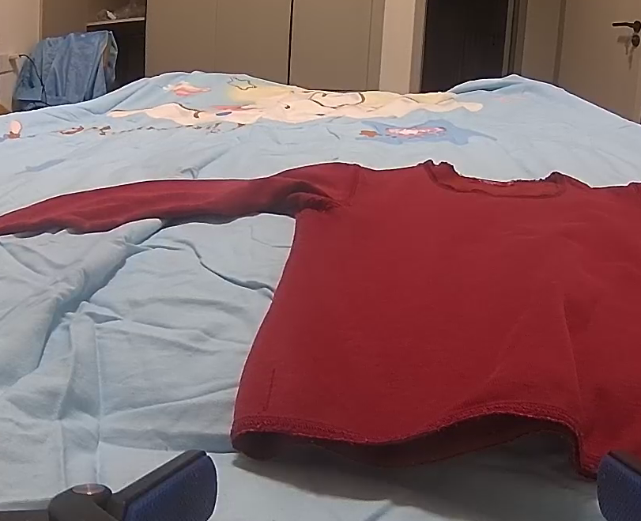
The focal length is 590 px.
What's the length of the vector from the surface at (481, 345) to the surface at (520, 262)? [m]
Straight line: 0.140 m.

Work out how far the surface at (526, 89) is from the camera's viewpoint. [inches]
Roughly 64.0 in.

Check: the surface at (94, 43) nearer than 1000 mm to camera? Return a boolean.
False

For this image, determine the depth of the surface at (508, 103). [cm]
It's roughly 148.4 cm from the lens.

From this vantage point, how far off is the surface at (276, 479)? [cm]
It's about 27.8 cm away.

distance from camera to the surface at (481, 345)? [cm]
That's 33.0 cm.

